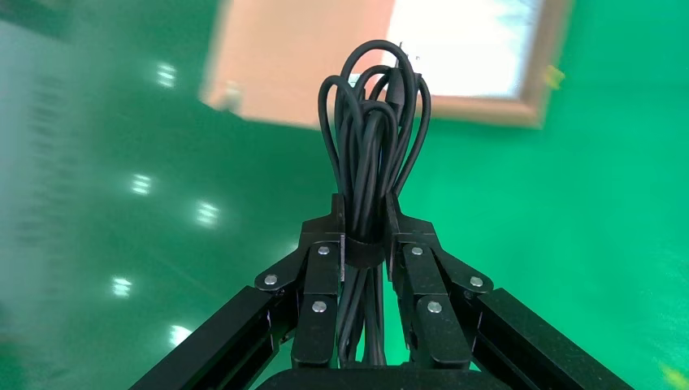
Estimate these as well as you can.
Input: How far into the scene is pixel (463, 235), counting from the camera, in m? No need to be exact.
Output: 0.32
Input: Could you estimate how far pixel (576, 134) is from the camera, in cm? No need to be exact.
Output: 28
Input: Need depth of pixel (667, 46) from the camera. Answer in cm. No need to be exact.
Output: 25
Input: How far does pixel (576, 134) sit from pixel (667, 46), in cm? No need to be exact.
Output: 8
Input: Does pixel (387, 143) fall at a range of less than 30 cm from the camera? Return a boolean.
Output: true
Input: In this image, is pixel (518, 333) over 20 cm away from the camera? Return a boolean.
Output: false
